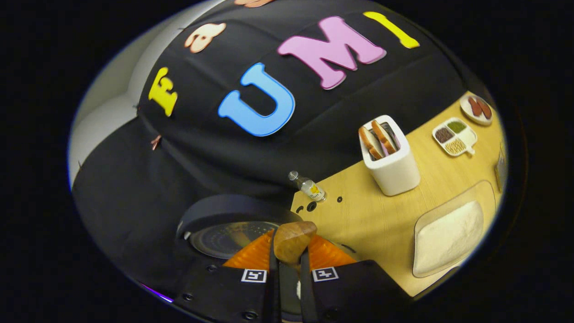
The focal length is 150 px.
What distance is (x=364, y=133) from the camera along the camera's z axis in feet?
1.16

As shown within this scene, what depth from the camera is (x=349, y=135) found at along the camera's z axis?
0.56m

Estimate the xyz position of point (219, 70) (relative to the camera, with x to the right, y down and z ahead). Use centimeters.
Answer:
(-29.4, -45.1, 47.4)

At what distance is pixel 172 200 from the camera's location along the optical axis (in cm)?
72.1

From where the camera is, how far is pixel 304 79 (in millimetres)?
455

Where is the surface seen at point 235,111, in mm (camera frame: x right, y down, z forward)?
(-216, -237, 560)

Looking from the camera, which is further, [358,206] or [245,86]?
[245,86]

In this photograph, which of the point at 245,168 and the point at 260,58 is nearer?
the point at 260,58

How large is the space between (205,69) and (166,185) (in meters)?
0.79

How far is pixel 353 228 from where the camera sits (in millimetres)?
380

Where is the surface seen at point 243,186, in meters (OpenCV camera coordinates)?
(-0.241, 0.157, 0.774)

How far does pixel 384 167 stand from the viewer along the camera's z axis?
29.5 cm

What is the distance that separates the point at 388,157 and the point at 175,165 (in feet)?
3.06

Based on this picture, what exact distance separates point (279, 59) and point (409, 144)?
1.982ft

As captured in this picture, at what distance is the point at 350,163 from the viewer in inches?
25.35

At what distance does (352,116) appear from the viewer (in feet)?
1.68

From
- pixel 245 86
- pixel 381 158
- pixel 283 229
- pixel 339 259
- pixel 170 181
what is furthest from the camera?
pixel 170 181

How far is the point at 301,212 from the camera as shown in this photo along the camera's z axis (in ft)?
2.08

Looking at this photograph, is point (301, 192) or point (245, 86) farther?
point (301, 192)

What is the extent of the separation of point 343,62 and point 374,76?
5.35 inches

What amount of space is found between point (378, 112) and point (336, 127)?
198 millimetres

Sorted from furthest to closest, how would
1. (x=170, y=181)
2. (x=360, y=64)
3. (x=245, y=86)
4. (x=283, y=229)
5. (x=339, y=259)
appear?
(x=170, y=181) > (x=245, y=86) > (x=360, y=64) > (x=283, y=229) > (x=339, y=259)

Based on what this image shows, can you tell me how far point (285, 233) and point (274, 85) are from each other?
0.55m
